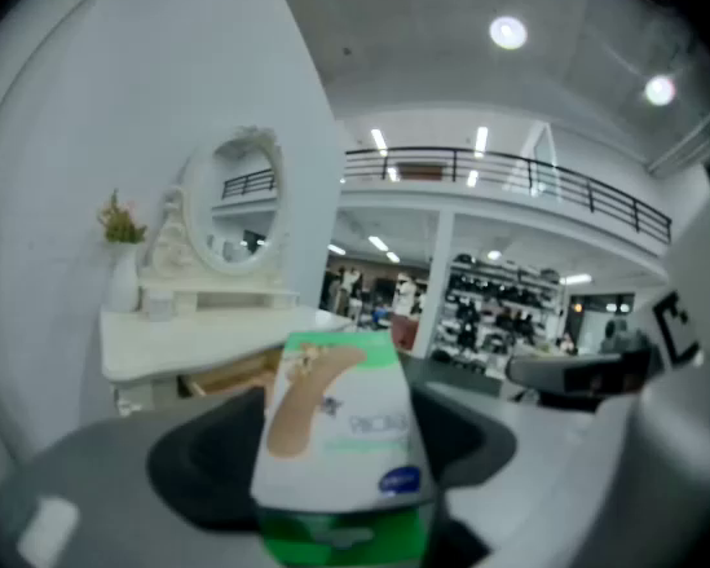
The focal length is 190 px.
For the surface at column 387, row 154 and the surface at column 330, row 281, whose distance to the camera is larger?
The surface at column 330, row 281.

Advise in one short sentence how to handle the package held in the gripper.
Grip it gently by its sides so the thin packaging doesn't get crushed.

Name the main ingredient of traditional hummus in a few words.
Chickpeas

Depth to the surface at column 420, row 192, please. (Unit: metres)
3.00m.

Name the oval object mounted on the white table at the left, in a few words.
An ornate white-framed mirror

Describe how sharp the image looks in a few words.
Soft and somewhat blurry

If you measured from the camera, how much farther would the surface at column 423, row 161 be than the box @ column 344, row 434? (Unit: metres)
3.15m.

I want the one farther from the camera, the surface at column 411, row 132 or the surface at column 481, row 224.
The surface at column 411, row 132.

